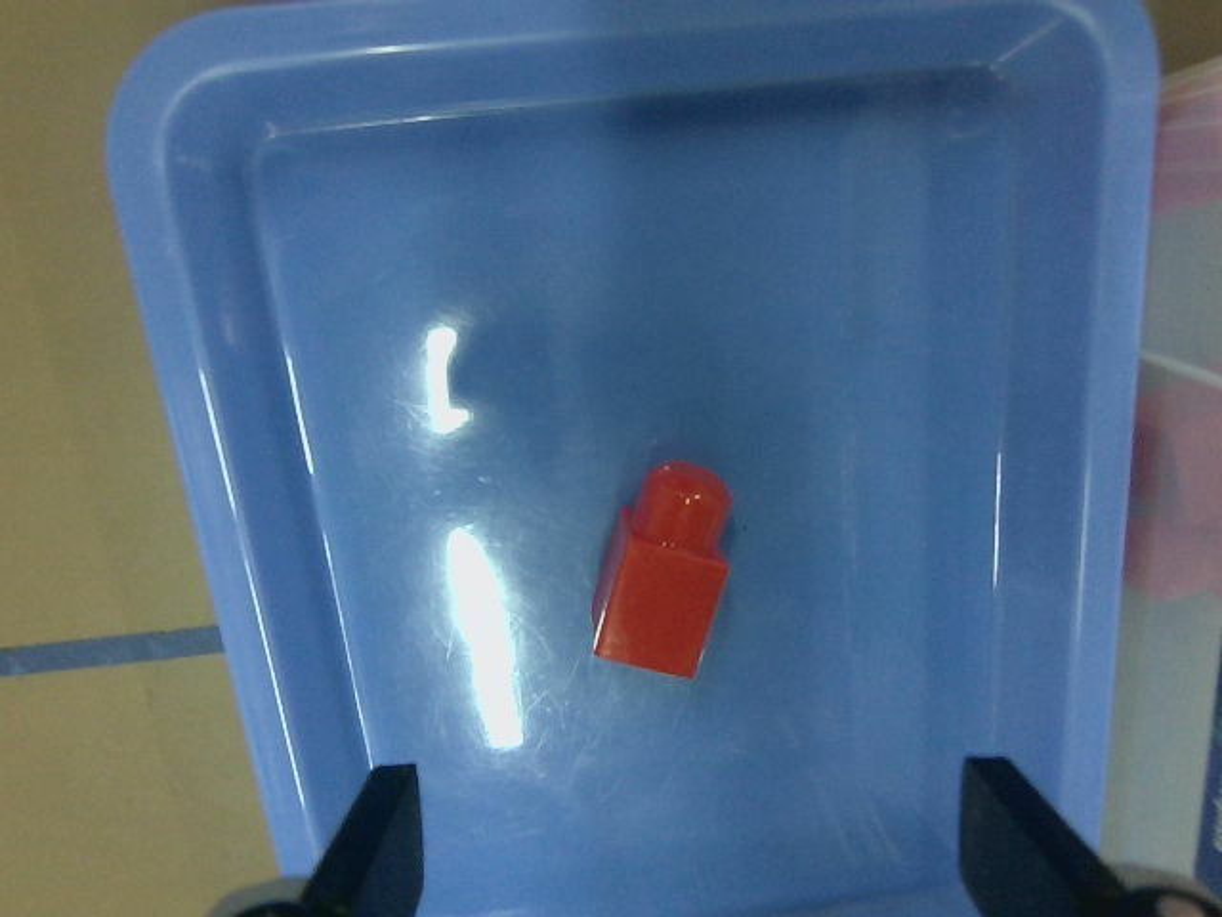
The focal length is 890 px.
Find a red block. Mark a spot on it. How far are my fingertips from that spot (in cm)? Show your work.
Where the fingertips would meet: at (684, 779), depth ≈ 16.0 cm
Red block: at (663, 568), depth ≈ 24.9 cm
Ahead = object depth − fingertip depth = 24.9 − 16.0 = 8.9 cm
Right of the fingertips ≈ 0.1 cm
Down from the fingertips ≈ -2.8 cm
Straight-line distance = √(ahead² + right² + down²) = √(8.9² + 0.1² + (-2.8)²) = 9.3 cm
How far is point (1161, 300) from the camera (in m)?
0.27
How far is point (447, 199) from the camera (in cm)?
24.7
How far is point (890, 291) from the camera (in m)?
0.26
